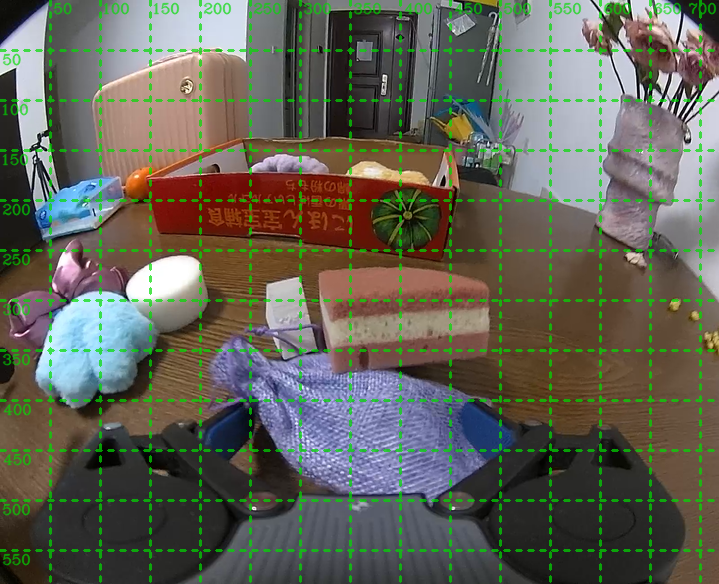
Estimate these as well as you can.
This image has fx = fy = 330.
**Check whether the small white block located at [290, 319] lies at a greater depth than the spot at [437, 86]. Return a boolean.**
false

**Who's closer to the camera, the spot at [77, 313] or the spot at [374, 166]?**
spot at [77, 313]

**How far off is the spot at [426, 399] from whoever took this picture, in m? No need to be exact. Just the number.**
0.12

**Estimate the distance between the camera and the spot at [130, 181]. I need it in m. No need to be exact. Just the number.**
0.41

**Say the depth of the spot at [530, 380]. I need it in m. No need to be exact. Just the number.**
0.19

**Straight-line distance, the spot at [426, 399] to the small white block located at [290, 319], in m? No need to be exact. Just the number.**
0.09

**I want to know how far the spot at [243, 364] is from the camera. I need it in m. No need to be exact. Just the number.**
0.12

